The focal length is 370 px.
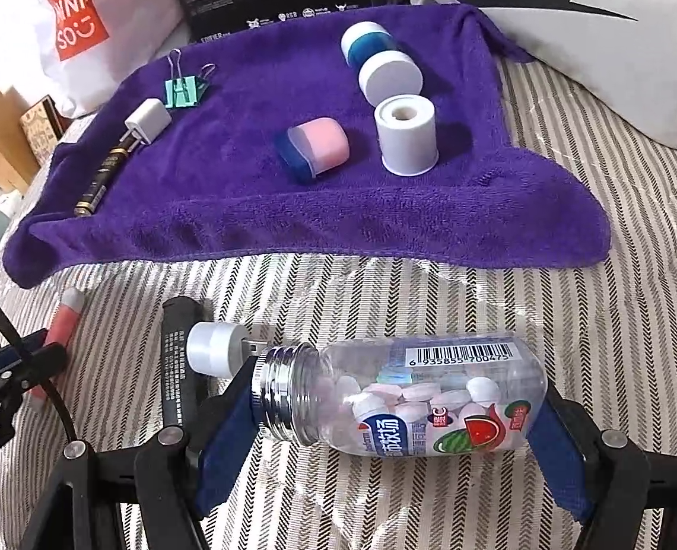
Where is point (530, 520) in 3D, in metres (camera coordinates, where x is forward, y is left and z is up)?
(0.094, -0.063, -0.088)

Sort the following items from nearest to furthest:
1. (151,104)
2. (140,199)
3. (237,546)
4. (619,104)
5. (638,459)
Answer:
(638,459)
(237,546)
(619,104)
(140,199)
(151,104)

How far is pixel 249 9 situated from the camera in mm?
299

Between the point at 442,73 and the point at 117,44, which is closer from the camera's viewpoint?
the point at 442,73

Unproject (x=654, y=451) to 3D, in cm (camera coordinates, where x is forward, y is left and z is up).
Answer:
(8.8, -11.8, -7.1)

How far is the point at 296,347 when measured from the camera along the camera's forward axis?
4.24 inches

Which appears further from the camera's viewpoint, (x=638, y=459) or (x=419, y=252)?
(x=419, y=252)

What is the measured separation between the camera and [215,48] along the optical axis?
27.4cm

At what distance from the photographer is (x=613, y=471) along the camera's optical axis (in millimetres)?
52

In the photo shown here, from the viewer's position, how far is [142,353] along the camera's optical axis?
6.66 inches

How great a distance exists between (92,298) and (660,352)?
310 mm

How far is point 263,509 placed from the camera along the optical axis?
11.9cm

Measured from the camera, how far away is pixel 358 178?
182 mm

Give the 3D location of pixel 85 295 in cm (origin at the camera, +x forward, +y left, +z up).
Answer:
(20.3, 17.2, -1.5)

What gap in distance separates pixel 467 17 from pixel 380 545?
0.988 ft

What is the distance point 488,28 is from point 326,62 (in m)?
0.125

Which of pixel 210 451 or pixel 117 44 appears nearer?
pixel 210 451

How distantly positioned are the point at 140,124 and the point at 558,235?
29.3cm

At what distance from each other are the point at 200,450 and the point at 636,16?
0.260 meters

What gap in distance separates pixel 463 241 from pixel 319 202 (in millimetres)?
57

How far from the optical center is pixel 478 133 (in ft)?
0.500

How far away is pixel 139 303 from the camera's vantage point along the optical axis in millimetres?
186

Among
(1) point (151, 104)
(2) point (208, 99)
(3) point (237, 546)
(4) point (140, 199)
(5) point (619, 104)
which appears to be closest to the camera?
(3) point (237, 546)
